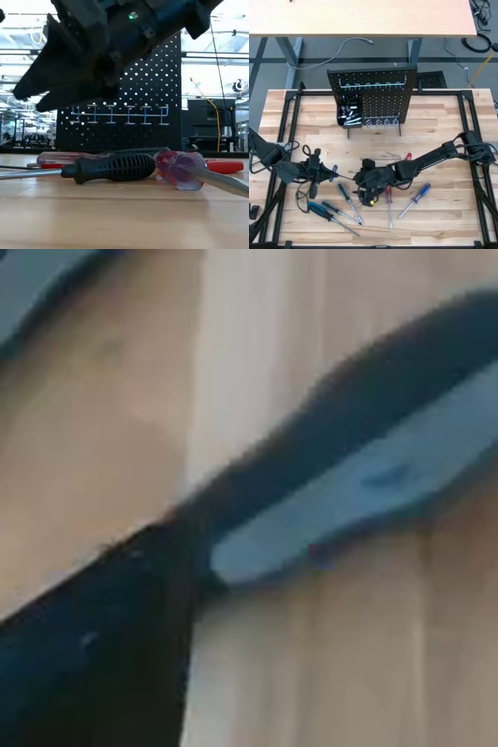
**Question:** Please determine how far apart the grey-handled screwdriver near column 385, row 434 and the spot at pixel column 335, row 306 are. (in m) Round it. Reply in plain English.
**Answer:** 0.05 meters or so.

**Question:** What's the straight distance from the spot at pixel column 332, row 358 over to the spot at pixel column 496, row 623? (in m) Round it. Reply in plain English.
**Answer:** It comes to 0.06 meters.

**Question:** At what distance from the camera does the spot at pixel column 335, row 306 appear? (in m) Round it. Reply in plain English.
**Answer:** That's 0.22 meters.

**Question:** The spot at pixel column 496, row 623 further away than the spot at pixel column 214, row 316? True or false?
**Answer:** False

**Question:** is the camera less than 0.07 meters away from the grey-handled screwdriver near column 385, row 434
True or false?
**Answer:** False

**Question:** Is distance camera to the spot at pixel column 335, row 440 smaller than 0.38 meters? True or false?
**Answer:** True

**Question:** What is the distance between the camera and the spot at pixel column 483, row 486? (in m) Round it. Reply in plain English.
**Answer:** It's roughly 0.19 meters from the lens.

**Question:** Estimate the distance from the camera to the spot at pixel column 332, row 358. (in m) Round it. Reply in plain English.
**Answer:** The depth is 0.21 meters.

